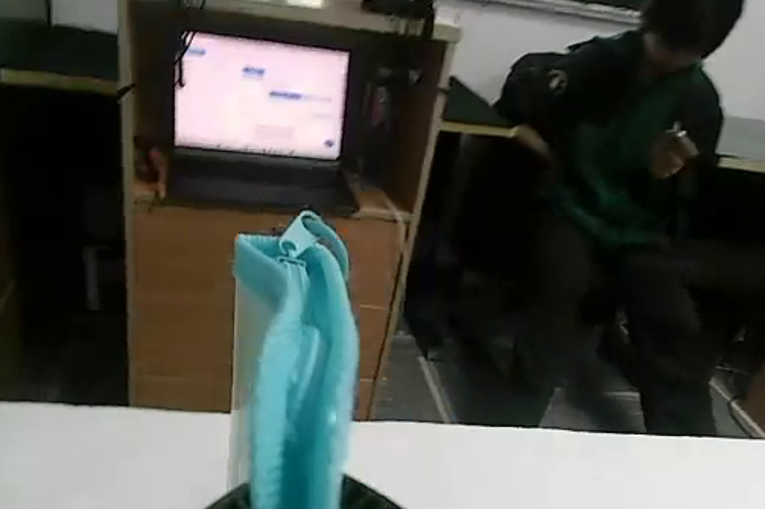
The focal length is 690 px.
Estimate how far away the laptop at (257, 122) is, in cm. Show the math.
Physical size ≈ 32.2 cm
Endpoints: (173, 117), (342, 129)
Apparent size = √((342 − 173)² + (129 − 117)²) = 169 px
Depth = focal length × physical size ÷ apparent size = 690 × 32.2 ÷ 169 = 131.5 cm
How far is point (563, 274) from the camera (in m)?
1.600
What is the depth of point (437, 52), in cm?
119.6
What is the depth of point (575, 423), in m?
1.788
